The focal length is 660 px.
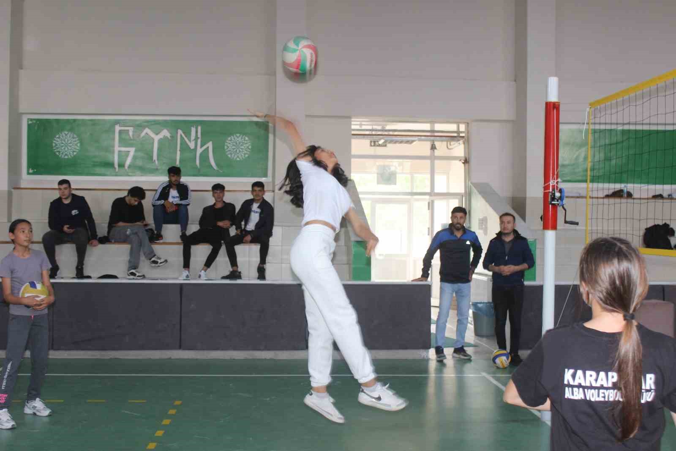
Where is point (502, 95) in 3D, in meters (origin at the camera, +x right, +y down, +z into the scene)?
(3.27, -2.58, 13.05)

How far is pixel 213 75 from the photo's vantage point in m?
12.6

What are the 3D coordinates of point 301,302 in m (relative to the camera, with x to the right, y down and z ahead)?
(-0.45, 0.93, 7.91)

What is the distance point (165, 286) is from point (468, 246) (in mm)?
3669

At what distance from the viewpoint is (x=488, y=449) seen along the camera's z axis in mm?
4539

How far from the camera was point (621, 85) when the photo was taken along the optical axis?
13141 millimetres

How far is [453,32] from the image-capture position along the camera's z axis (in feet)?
43.1

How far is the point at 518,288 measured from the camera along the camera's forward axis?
7715 millimetres

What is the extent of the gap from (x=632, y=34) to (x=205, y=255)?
9.52 metres

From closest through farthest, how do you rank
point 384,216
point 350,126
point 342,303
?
point 342,303
point 350,126
point 384,216

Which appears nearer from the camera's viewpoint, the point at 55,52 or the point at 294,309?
the point at 294,309

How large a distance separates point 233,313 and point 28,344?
237 centimetres

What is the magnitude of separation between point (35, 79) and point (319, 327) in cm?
996

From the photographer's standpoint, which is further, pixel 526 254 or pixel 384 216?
pixel 384 216

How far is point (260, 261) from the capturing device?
1045cm

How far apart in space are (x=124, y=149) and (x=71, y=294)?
216 inches

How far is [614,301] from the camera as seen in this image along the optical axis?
185cm

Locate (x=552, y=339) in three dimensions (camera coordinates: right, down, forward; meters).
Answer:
(0.64, 0.34, 1.95)

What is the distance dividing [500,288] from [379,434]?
3.42m

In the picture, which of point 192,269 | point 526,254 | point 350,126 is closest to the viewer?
point 526,254

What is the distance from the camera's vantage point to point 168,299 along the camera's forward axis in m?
7.79

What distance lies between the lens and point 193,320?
7.82 metres

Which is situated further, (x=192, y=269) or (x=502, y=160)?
(x=502, y=160)
